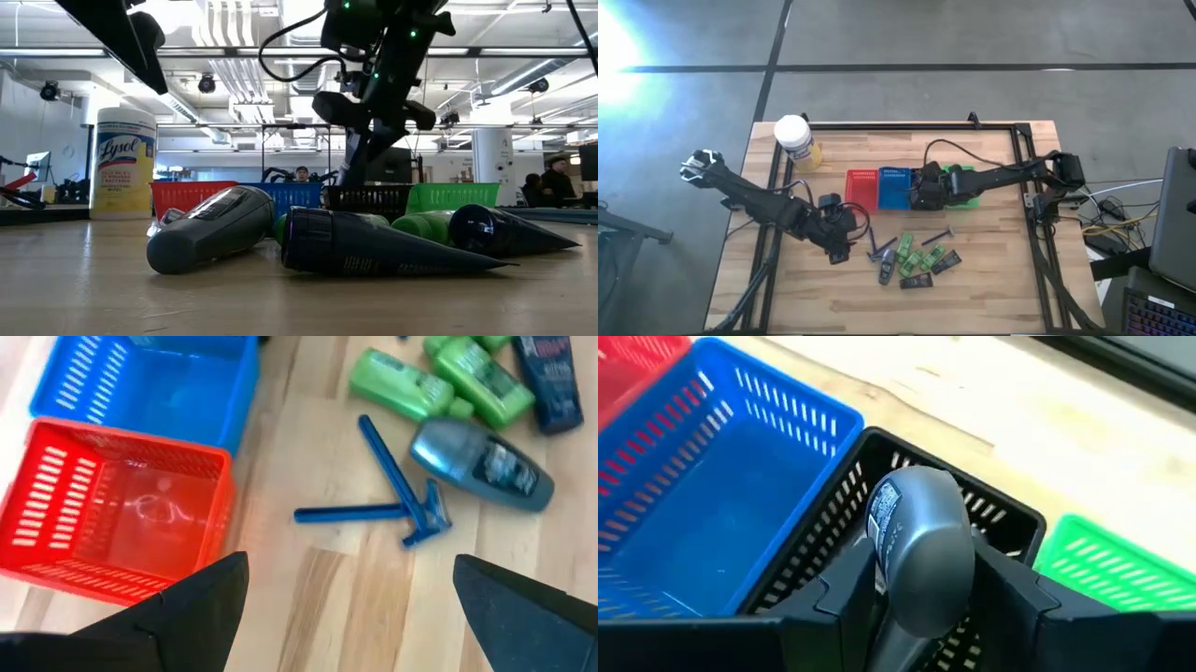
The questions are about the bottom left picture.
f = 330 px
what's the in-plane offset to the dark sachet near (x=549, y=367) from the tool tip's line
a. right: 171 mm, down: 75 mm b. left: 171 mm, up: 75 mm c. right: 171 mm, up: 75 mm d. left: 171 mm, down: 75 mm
c. right: 171 mm, up: 75 mm
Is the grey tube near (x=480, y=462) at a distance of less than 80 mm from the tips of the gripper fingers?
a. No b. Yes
a. No
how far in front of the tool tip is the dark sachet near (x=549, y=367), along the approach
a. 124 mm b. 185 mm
b. 185 mm
